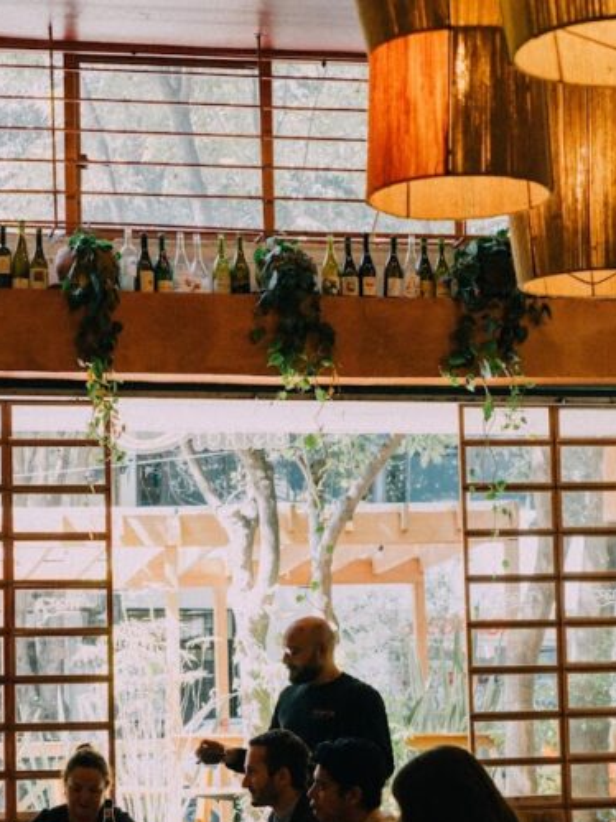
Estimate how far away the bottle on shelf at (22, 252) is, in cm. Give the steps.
Endpoints: (20, 224), (20, 289)
True size ≈ 29.0 cm
Apparent size = 289 - 224 = 65 px
Focal length ≈ 1690 px
Distance from the camera = focal length × true size / apparent size = 1690 × 29.0 / 65 = 754.0 cm
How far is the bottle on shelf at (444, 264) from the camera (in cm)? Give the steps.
Endpoints: (441, 239), (445, 296)
True size ≈ 25.9 cm
Apparent size = √((445 - 441)² + (296 - 239)²) = 57 px
Distance from the camera = focal length × true size / apparent size = 1690 × 25.9 / 57 = 767.9 cm
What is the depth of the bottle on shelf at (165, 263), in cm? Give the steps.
Endpoints: (162, 233), (165, 292)
True size ≈ 26.0 cm
Apparent size = √((165 - 162)² + (292 - 233)²) = 59 px
Distance from the camera = focal length × true size / apparent size = 1690 × 26.0 / 59 = 744.7 cm
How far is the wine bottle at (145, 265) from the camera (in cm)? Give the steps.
Endpoints: (145, 232), (145, 292)
True size ≈ 26.5 cm
Apparent size = 292 - 232 = 60 px
Distance from the camera = focal length × true size / apparent size = 1690 × 26.5 / 60 = 746.4 cm
